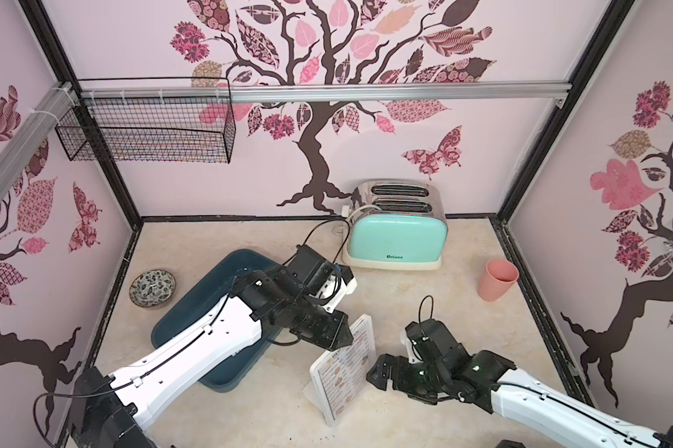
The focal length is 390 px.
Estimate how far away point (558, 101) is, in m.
0.969
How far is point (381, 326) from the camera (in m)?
0.995
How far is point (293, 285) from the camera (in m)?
0.574
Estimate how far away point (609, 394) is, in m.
0.869
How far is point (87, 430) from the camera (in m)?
0.448
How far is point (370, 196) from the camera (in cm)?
106.3
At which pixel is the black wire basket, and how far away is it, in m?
(135, 120), 0.963 m
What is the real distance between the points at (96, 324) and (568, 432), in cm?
105.6
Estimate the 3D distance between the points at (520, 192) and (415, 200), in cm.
41.1
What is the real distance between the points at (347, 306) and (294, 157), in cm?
44.9
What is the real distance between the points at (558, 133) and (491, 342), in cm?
57.5
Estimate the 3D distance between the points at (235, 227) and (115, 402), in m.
0.787
